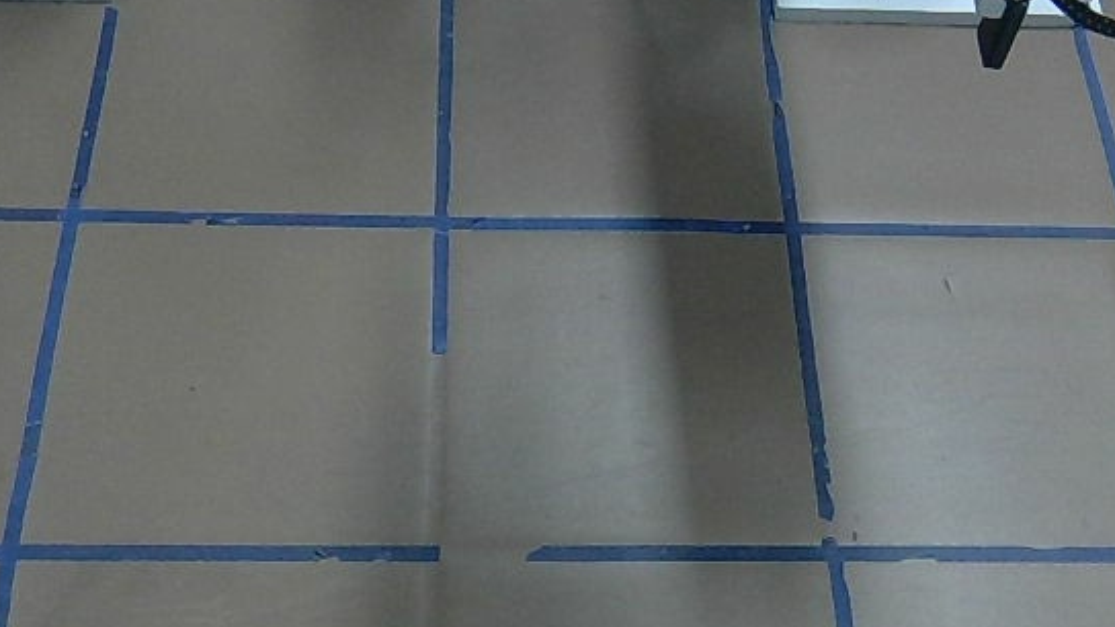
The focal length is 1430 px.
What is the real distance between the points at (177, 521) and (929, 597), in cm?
45.3
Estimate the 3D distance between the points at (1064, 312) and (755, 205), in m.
0.22
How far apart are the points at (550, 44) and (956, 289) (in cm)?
34.1
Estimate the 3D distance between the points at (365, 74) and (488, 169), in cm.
12.2
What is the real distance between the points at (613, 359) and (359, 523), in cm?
19.3
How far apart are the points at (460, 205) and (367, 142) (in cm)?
8.1
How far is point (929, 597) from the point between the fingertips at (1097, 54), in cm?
38.0
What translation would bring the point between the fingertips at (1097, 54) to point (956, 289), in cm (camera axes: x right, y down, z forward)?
4.8, 8.3, 37.2
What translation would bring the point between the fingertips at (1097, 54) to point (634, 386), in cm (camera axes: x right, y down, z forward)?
-17.1, 14.6, 32.6
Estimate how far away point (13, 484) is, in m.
0.86
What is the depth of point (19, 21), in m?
1.04
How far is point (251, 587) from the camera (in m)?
0.83
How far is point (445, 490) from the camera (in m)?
0.87
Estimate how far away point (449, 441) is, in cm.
89.0
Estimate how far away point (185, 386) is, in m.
0.90
